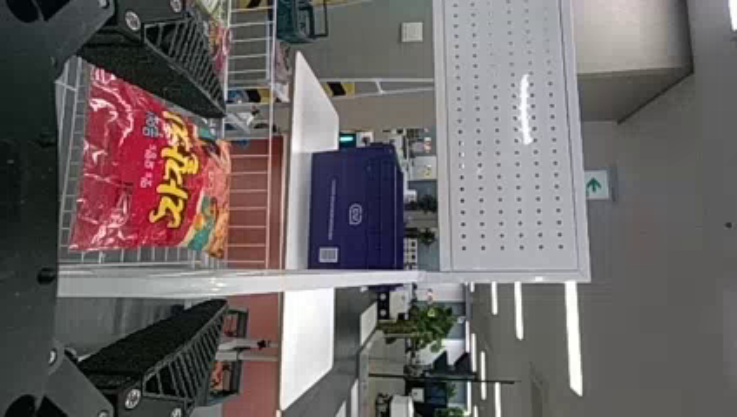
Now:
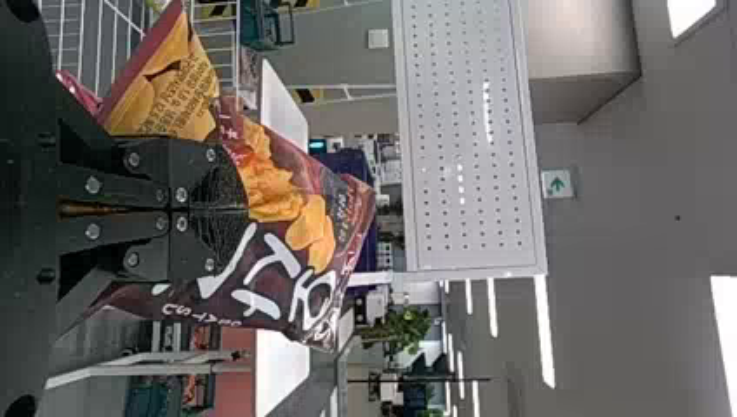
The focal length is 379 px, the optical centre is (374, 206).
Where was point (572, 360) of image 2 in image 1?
[602, 368]
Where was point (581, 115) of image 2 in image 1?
[622, 113]
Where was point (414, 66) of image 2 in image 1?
[454, 59]
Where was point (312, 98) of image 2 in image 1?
[343, 91]
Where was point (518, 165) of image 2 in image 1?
[562, 164]
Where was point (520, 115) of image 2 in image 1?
[566, 111]
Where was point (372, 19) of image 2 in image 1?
[405, 13]
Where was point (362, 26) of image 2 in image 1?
[396, 19]
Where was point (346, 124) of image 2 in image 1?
[376, 118]
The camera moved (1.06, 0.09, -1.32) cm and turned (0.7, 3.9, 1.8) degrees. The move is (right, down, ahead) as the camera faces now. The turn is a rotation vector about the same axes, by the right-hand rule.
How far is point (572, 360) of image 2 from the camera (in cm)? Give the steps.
Match in image 1: (602, 368)
Lens distortion: small
With the camera's turn undone = (602, 368) rotated by (-0.7, -3.9, -1.8) degrees = (574, 361)
Disparity in x = 574 - 572 = 2 px, too small to triangulate
Estimated depth: about 305.0 cm
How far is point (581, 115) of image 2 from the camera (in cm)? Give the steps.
Match in image 1: (622, 113)
Lens distortion: small
With the camera's turn undone = (622, 113) rotated by (-0.7, -3.9, -1.8) degrees = (583, 115)
Disparity in x = 583 - 581 = 2 px, too small to triangulate
Estimated depth: about 279.0 cm
